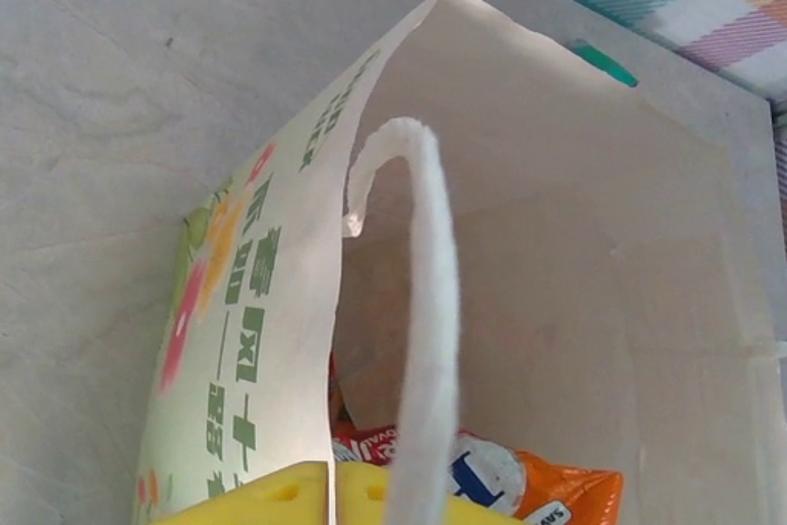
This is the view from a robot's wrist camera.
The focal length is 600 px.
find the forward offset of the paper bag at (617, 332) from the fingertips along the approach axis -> approximately 14.4 cm
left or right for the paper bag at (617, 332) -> right
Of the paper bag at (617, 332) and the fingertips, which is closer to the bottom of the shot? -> the fingertips
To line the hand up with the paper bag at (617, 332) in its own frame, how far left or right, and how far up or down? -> right: 12.0 cm, then down: 6.2 cm
